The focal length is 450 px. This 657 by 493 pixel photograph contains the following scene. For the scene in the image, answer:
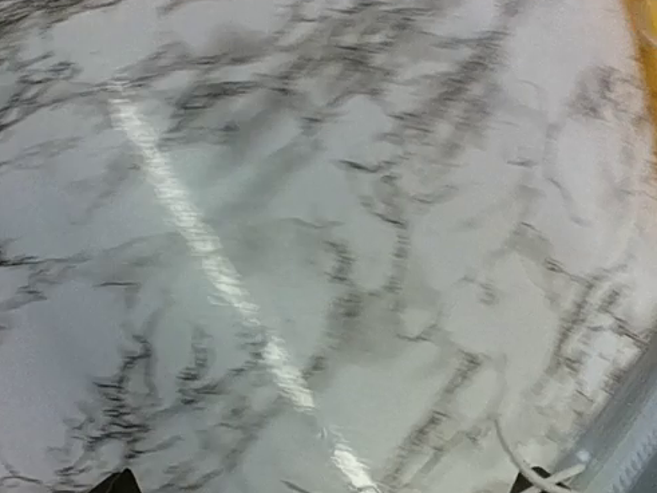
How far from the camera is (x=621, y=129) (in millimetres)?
317

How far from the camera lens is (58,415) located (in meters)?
0.168

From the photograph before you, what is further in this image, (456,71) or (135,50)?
(456,71)

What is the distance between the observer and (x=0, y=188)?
16.3 centimetres

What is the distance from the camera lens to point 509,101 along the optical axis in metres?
0.267

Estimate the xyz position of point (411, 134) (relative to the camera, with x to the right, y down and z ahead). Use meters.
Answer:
(0.045, -0.061, 0.238)

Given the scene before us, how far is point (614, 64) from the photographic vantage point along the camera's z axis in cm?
32.2

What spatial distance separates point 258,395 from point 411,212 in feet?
0.396

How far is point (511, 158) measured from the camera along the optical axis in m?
0.264

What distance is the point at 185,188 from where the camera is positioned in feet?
0.638

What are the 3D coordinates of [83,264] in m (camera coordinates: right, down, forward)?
(-0.106, 0.007, 0.177)

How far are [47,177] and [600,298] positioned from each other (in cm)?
35.5

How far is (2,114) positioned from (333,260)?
175 millimetres

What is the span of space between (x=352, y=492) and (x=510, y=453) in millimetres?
114

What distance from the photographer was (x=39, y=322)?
16.8 cm

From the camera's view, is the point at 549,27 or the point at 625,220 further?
the point at 625,220

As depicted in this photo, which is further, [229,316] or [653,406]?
[653,406]

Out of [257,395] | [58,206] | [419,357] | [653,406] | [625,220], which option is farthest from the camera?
[653,406]

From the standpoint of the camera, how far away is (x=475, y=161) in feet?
0.831

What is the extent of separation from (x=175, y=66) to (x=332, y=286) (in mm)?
130

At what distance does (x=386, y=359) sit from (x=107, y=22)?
0.720 feet

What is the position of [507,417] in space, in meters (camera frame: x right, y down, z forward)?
(0.114, 0.107, 0.256)

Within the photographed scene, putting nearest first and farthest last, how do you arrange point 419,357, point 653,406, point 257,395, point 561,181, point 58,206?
point 58,206 < point 257,395 < point 419,357 < point 561,181 < point 653,406
